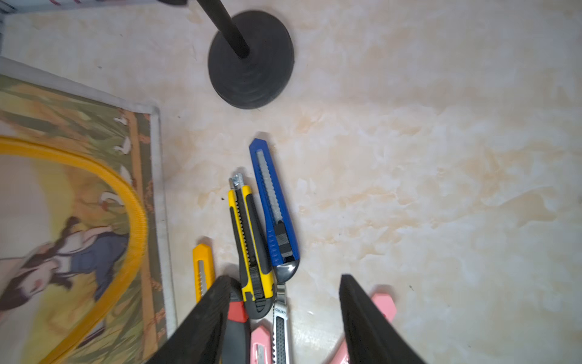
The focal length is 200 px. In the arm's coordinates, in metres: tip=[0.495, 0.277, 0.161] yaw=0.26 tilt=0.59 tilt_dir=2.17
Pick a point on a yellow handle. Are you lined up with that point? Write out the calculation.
Yellow handle: at (203, 251)
Where the gripper would land: (313, 233)
Gap right in the image ≈ -0.139 m
Gap up in the image ≈ -0.026 m
Image right, in the arm's axes = (cos(yaw), sin(yaw)) = (cos(0.26), sin(0.26)) = (0.966, 0.257)
Image up, in the arm's axes = (-sin(yaw), cos(yaw)) = (-0.257, 0.966)
Move = gap right × image right + gap up × image up = -0.139 × (0.966, 0.257) + (-0.026) × (-0.257, 0.966) = (-0.128, -0.061) m
Target = tip + move = (0.495, 0.277) + (-0.128, -0.061) = (0.367, 0.216) m
Length of the move = √((-0.128)² + (-0.061)²) = 0.142 m
Lined up (within 0.02 m)? 0.142 ≥ 0.02, so no
